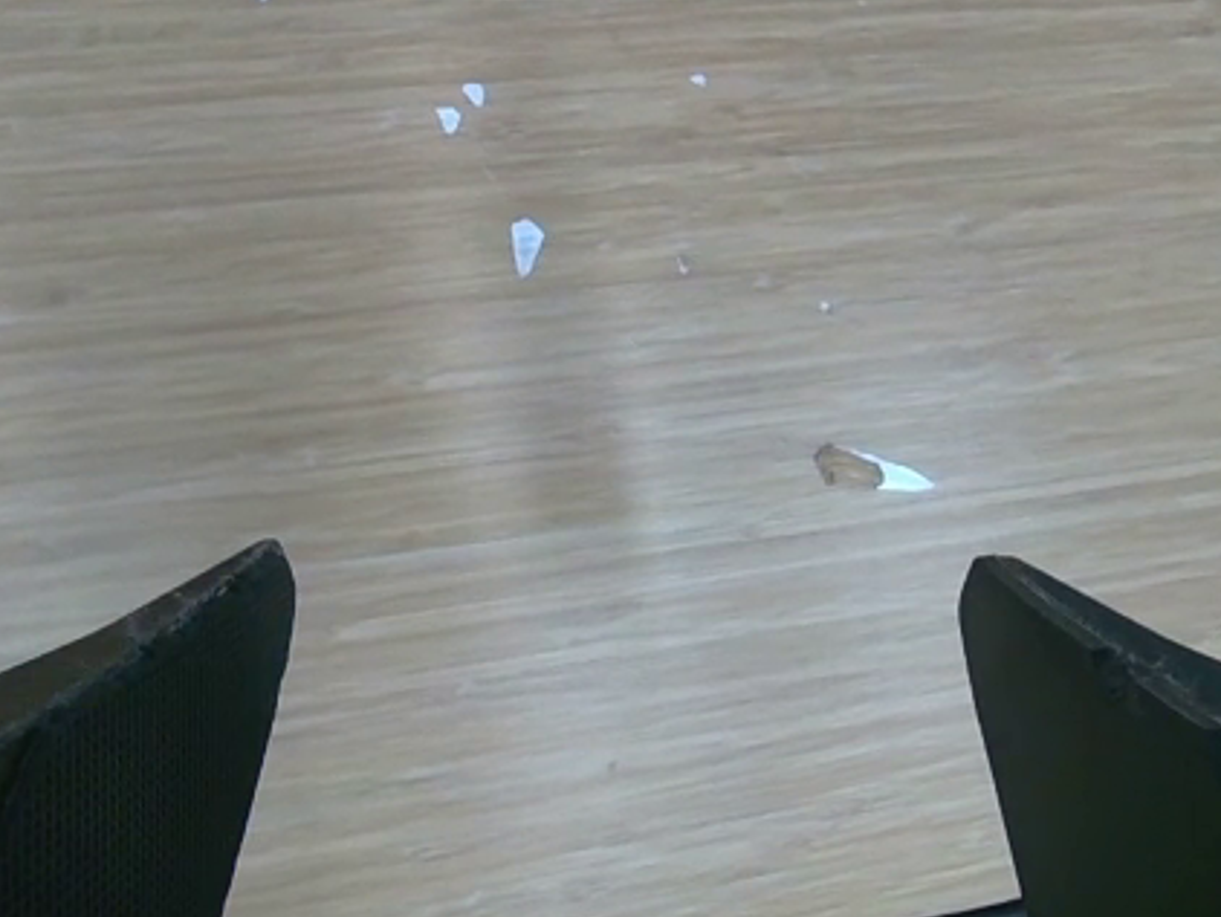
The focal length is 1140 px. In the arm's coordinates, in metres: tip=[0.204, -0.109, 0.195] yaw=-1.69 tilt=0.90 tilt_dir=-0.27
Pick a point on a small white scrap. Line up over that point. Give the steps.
Small white scrap: pixel (528, 241)
Where the gripper would land: (527, 506)
Gap right in the image ≈ -0.001 m
Gap up in the image ≈ 0.076 m
Image right, in the arm's axes = (cos(yaw), sin(yaw)) = (cos(-1.69), sin(-1.69)) = (-0.119, -0.993)
Image up, in the arm's axes = (-sin(yaw), cos(yaw)) = (0.993, -0.119)
Move = gap right × image right + gap up × image up = -0.001 × (-0.119, -0.993) + 0.076 × (0.993, -0.119) = (0.076, -0.008) m
Goal = tip + move = (0.204, -0.109) + (0.076, -0.008) = (0.280, -0.117) m
Distance to move = √(0.076² + (-0.008)²) = 0.076 m
Lined up before the move (within 0.02 m)? 0.076 ≥ 0.02, so no
